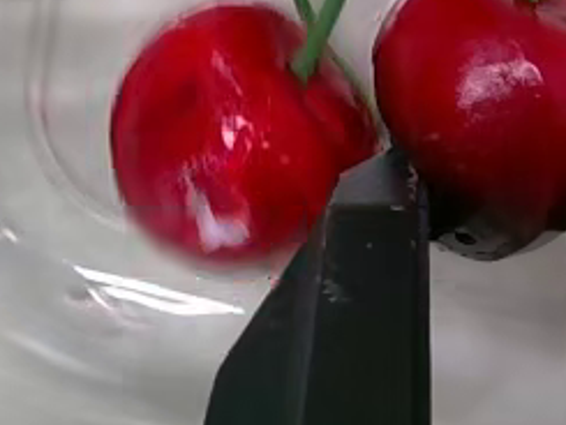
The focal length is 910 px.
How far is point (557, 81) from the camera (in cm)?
8.6
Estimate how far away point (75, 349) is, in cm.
12.8
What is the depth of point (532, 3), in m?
0.091
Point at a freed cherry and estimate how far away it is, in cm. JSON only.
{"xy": [229, 151], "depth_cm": 9.4}
